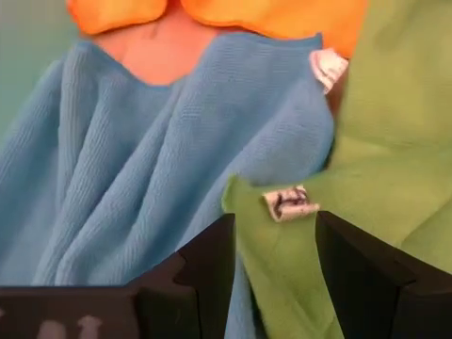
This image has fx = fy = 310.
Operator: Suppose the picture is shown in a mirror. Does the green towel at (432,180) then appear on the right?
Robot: no
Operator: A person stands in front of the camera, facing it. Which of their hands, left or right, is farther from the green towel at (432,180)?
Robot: right
